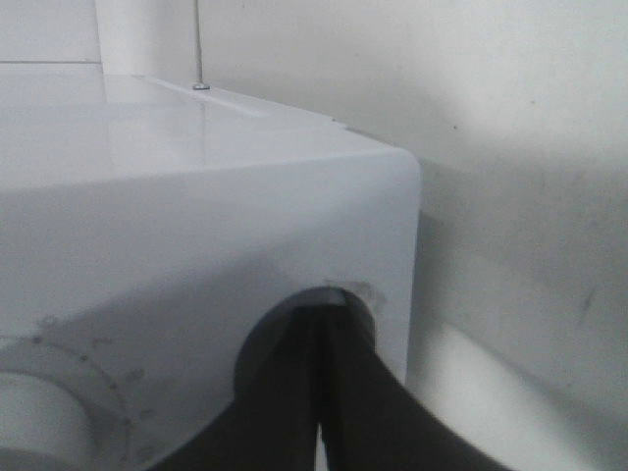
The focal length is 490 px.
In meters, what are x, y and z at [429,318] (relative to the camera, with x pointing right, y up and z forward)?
(0.034, -0.029, 0.143)

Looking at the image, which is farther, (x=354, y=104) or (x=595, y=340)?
(x=354, y=104)

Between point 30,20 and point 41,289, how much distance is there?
802 millimetres

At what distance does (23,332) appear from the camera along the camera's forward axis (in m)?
0.080

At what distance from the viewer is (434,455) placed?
2.48 inches

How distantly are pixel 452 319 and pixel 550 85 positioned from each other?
65 mm

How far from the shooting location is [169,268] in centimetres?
8.9

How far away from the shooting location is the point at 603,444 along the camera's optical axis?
97 millimetres

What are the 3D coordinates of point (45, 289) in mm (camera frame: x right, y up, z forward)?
(-43, -12, 80)

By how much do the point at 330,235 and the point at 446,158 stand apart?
4.4 cm

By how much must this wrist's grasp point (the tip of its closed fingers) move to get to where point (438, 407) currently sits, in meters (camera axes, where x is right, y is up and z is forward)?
(0.036, -0.025, 0.024)

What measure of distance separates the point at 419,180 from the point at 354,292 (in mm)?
30

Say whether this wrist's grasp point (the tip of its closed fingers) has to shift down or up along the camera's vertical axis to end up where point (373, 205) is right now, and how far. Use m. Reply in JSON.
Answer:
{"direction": "up", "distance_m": 0.034}

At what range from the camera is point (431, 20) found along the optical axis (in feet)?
0.416

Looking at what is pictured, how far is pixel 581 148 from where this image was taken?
94mm

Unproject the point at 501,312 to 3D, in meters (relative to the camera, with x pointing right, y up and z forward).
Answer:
(0.045, -0.023, 0.117)

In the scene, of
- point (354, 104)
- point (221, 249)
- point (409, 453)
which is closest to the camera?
point (409, 453)

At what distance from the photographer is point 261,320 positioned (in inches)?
3.97

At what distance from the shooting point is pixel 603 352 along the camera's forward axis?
0.095 metres

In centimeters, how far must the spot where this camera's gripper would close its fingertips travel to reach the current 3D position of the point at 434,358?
4.3

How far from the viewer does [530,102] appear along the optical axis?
10.3 cm

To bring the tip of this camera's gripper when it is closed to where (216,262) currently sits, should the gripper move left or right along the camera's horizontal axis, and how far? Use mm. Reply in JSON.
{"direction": "left", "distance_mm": 19}

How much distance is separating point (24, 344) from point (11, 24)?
80.0 cm

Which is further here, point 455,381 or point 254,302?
point 455,381

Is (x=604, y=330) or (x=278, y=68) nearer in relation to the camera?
(x=604, y=330)

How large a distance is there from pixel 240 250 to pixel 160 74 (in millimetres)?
398

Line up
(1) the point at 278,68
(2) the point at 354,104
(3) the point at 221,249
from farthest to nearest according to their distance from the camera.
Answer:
(1) the point at 278,68, (2) the point at 354,104, (3) the point at 221,249
